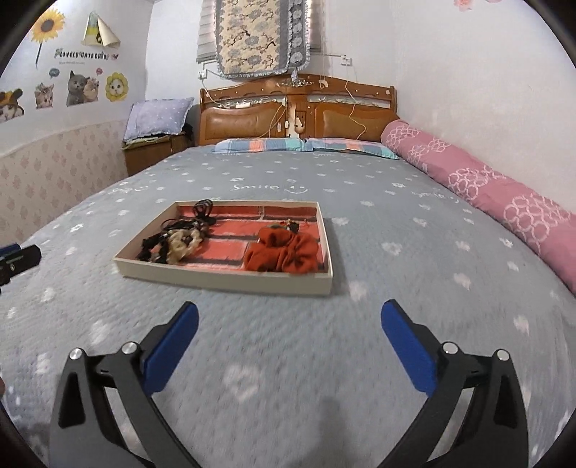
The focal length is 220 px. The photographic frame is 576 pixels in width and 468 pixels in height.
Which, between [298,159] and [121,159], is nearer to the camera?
[298,159]

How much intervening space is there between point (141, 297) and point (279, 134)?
173.2 centimetres

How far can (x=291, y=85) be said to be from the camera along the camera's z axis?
1632mm

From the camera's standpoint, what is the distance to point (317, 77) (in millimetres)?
1582

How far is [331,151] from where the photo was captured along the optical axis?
140.3cm

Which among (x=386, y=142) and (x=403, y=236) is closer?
(x=403, y=236)

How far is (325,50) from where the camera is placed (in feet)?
4.78

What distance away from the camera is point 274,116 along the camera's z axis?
1.66 m

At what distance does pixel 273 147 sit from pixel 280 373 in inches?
55.90

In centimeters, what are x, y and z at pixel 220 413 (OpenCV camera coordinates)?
(-5.9, 15.2, 13.9)

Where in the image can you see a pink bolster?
(486, 190)

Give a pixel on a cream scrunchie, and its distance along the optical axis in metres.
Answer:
(183, 242), 0.325 metres

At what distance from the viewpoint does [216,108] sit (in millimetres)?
1709

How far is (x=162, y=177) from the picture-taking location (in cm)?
85.5

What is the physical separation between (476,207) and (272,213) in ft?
2.41

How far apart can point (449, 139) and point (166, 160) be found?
5.914 feet

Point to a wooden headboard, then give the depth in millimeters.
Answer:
(298, 111), 1660 millimeters

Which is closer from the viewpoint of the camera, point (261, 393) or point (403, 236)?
point (261, 393)

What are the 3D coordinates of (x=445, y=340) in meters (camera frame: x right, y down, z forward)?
(0.182, 0.121, 0.190)

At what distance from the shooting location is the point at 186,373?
170 mm
